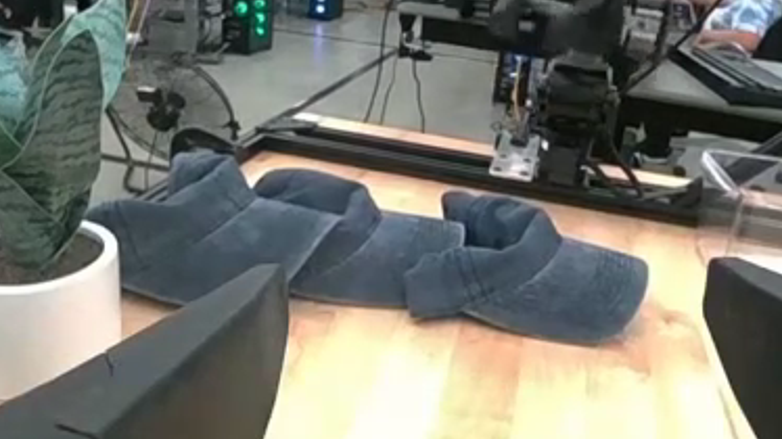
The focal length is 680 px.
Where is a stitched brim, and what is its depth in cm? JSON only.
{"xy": [578, 304], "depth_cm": 51.0}
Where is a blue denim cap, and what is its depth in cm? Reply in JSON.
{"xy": [201, 235], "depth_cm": 50.8}
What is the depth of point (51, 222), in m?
0.386
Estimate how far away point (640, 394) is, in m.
0.463
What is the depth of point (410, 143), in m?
0.889
